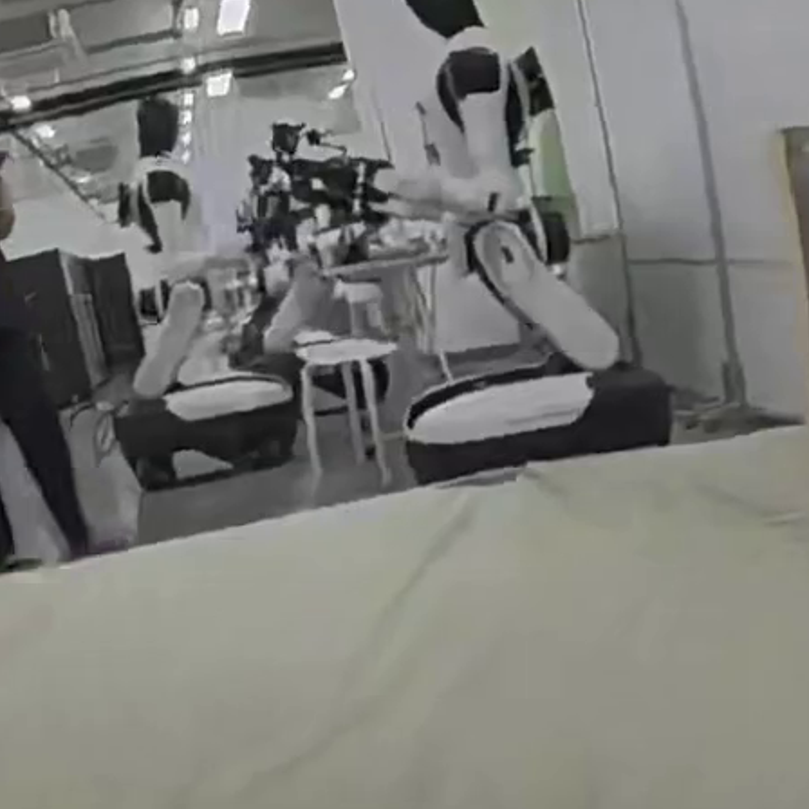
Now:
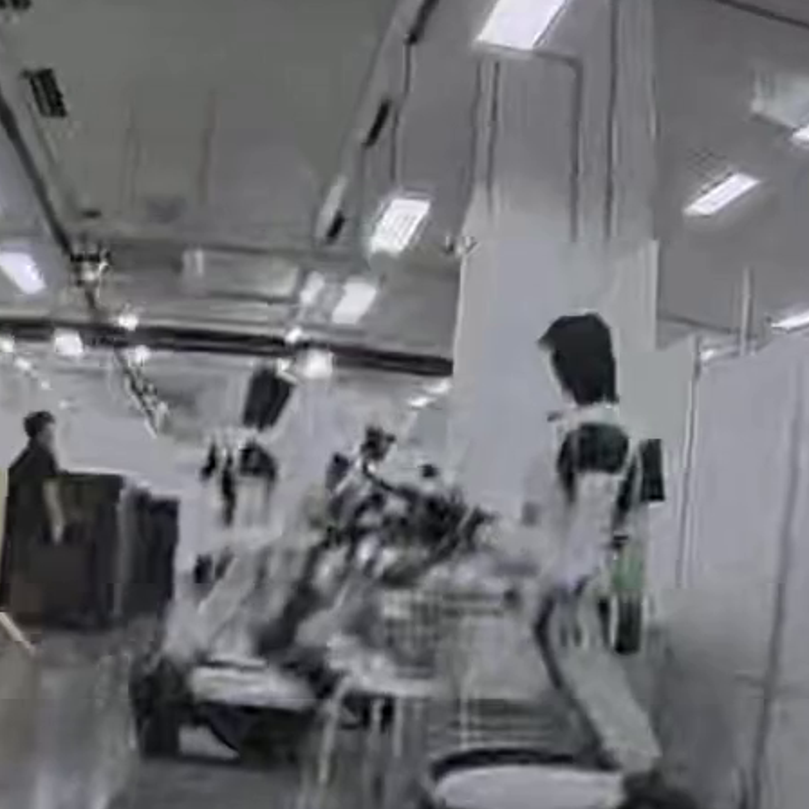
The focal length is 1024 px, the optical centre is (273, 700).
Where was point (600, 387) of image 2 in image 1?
[462, 16]
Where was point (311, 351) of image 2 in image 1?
[209, 73]
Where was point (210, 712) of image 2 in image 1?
[195, 432]
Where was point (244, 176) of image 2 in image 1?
out of view
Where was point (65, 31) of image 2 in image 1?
out of view
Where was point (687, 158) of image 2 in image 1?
out of view
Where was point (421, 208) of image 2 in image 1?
out of view
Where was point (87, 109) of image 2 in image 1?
out of view
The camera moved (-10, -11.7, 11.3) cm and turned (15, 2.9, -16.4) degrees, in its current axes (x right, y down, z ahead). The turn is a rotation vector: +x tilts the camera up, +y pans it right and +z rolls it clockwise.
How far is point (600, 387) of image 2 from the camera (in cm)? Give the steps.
Match in image 1: (462, 16)
Lens distortion: too large to triangulate
Depth by eye ≈ 251.2 cm
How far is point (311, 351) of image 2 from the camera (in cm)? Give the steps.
Match in image 1: (209, 73)
Lens distortion: too large to triangulate
Depth by eye ≈ 777.0 cm
